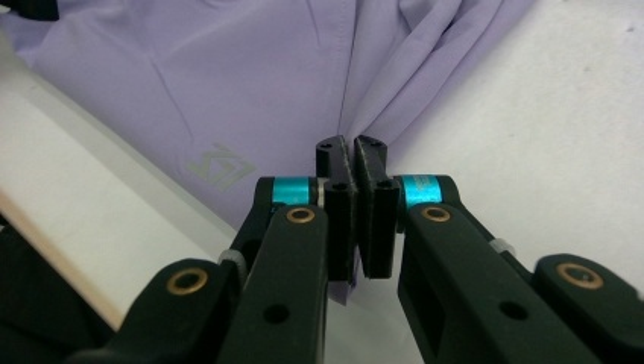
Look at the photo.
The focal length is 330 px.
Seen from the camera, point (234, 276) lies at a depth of 62 millimetres.
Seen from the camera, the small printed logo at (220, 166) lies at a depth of 137 millimetres.
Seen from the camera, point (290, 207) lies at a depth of 76 millimetres.
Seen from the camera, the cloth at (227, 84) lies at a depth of 156 millimetres.
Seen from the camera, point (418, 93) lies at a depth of 120 millimetres.
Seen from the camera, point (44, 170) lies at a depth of 185 millimetres.
